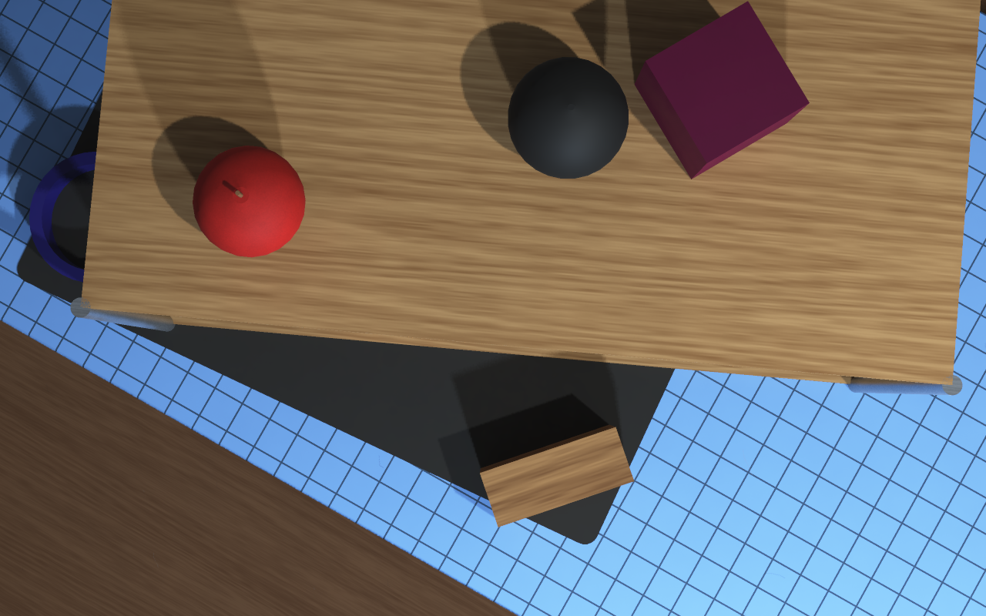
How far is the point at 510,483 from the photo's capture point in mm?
1028

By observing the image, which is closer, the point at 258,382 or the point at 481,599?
the point at 258,382

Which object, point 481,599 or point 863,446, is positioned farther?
point 481,599

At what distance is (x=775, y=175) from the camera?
86.6cm

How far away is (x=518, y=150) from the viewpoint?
2.719ft

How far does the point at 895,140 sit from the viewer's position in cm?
86.7

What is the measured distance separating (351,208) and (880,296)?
0.31 m

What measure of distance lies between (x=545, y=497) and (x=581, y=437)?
49mm

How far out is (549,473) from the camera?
102.9 centimetres

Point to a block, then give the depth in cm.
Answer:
(719, 90), 80.4 cm

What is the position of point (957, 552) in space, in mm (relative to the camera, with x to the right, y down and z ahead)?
(333, 175, 1084)

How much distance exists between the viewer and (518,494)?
1.03 metres

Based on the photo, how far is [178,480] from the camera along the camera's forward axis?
5.916 feet

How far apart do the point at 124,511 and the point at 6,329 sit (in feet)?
0.85

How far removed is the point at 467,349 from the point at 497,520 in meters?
0.13

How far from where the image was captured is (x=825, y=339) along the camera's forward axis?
86.2cm

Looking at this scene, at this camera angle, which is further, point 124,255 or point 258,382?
point 258,382

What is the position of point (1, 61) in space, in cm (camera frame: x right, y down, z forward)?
(-35.8, -18.0, 110.2)
